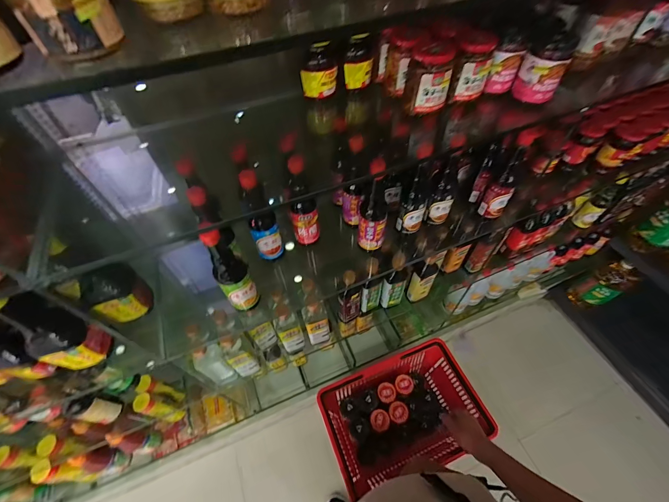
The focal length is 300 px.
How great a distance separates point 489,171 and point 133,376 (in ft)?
3.665

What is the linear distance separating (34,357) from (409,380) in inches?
39.70

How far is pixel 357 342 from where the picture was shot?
145.4cm

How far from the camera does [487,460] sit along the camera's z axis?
0.568 meters

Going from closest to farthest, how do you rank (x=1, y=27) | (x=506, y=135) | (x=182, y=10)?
(x=1, y=27), (x=182, y=10), (x=506, y=135)

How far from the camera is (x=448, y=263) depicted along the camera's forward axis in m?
1.030

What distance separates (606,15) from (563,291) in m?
1.625

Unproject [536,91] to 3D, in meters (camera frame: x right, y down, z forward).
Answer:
(0.340, -0.269, 0.513)

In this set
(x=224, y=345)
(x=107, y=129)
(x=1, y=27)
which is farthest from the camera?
(x=107, y=129)

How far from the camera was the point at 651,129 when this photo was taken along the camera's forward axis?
78.4 cm

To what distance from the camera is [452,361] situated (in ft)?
3.412

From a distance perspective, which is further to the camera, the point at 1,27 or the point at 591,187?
the point at 591,187

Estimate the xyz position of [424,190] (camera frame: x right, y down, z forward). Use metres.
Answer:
(0.202, -0.135, 0.681)

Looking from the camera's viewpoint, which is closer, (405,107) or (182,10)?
(182,10)

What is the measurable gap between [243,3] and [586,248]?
1711mm

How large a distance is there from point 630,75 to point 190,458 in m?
2.026

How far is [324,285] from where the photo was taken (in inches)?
44.21

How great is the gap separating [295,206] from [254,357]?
47.7 centimetres

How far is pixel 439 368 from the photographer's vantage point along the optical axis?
1133mm

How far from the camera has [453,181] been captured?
2.239 ft

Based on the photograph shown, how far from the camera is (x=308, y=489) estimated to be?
1.410m

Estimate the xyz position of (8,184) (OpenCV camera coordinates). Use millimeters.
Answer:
(-448, -91, 416)

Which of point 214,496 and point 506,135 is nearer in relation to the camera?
point 506,135
